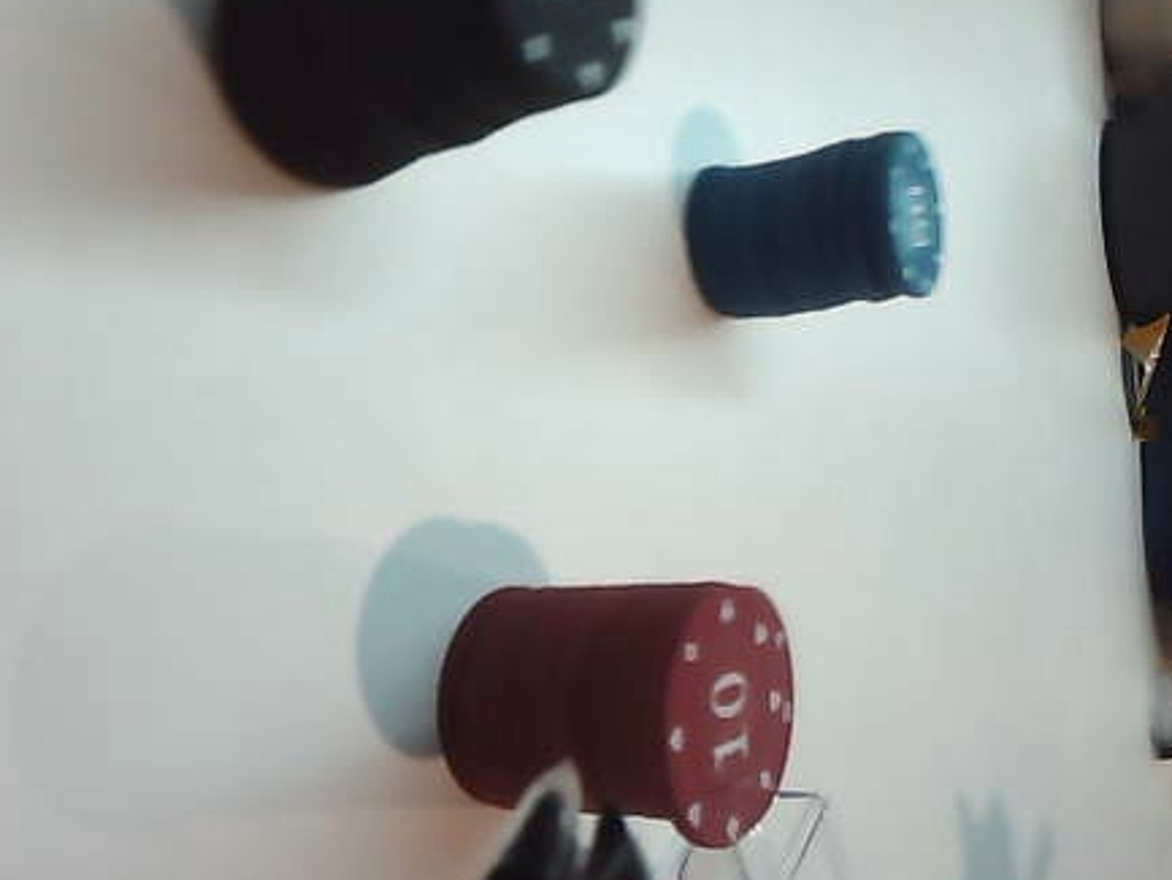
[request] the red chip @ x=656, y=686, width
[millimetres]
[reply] 34 millimetres
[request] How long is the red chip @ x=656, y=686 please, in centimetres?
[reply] 6.0 centimetres
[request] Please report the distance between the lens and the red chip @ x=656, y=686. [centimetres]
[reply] 19.0 centimetres
